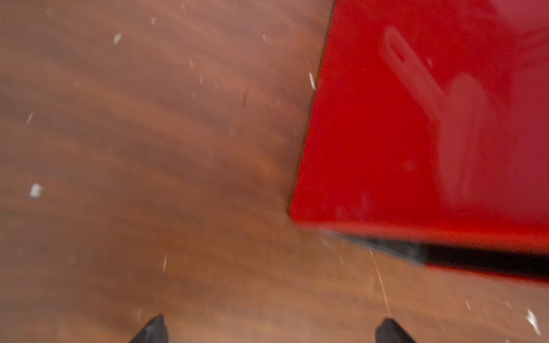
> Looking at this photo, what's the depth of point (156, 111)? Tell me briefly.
Measured from the camera, point (156, 111) is 13.7 cm away.
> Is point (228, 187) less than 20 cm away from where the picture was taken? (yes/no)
yes
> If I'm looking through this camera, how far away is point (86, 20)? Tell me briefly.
The z-distance from the camera to point (86, 20) is 12.9 cm.
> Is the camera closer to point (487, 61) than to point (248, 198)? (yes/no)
yes
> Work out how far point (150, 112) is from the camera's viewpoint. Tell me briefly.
The distance from the camera to point (150, 112) is 13.5 cm.
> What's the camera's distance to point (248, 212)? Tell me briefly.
Point (248, 212) sits 14.9 cm from the camera.
